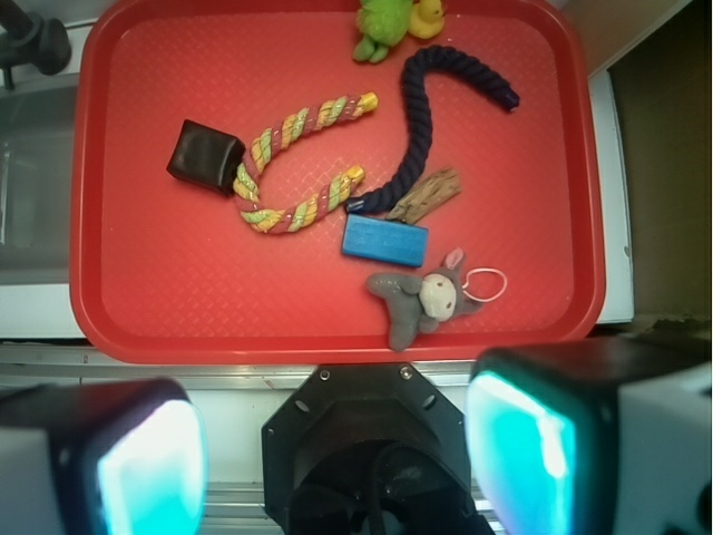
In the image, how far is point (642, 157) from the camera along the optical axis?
10.84 inches

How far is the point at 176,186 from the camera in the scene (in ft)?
0.904

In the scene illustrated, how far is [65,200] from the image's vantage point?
0.924 ft

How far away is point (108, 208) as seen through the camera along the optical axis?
274 millimetres

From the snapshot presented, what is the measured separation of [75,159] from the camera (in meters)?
0.262

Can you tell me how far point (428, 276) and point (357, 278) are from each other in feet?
0.171

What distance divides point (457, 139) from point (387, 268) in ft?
0.379

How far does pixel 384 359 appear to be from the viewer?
262 millimetres

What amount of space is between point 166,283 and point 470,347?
23.0 centimetres

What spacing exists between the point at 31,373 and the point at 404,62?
379mm

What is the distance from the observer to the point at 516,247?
28.1 centimetres

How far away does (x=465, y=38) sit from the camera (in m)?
0.289

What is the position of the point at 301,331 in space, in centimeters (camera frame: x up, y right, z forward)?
(-4.4, -2.8, 27.3)

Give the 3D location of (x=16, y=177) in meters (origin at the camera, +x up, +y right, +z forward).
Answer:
(0.080, -0.270, 0.284)

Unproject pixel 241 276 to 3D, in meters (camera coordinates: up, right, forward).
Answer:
(-0.003, -0.072, 0.273)

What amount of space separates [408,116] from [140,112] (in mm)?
208

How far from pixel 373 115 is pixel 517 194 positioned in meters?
0.128

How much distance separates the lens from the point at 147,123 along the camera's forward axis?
27.7 centimetres
